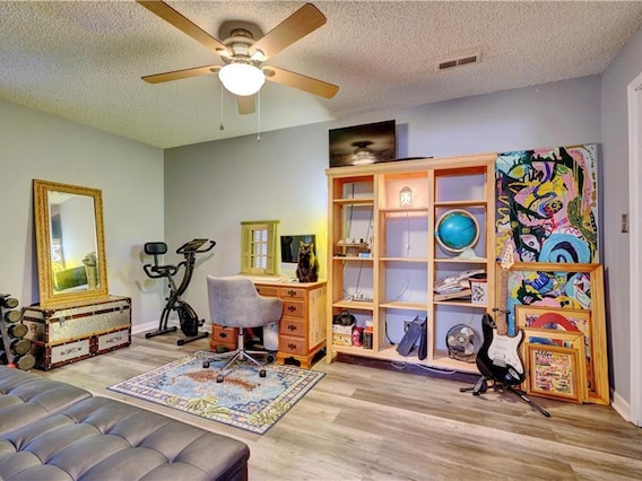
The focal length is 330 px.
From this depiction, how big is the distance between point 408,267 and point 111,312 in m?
3.36

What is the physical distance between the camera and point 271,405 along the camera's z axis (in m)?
2.44

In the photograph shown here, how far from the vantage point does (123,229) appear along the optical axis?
4.31m

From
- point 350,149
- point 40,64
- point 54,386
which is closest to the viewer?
point 54,386

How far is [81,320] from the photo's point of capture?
11.1ft

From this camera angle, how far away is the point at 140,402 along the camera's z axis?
248 cm

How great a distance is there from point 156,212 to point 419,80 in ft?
12.9

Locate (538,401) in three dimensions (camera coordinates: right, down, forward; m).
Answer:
(1.66, 1.23, 2.59)

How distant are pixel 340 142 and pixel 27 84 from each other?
295 centimetres

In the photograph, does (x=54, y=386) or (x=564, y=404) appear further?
(x=564, y=404)

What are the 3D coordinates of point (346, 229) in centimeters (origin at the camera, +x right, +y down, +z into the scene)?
(28, -12, 372)

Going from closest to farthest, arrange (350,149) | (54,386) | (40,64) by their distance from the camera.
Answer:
(54,386) < (40,64) < (350,149)

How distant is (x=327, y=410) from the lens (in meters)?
2.41

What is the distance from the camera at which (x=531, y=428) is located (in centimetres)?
221

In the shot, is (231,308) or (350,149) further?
(350,149)

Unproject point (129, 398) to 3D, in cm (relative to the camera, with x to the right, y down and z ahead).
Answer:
(-152, 125, 255)

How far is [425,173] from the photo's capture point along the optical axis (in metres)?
3.27

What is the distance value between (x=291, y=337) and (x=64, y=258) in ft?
8.83

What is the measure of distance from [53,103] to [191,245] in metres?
2.05

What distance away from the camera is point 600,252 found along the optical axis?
2763mm

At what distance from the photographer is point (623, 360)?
2438 mm

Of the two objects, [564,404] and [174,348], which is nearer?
[564,404]

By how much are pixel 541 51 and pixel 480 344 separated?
2.42 metres
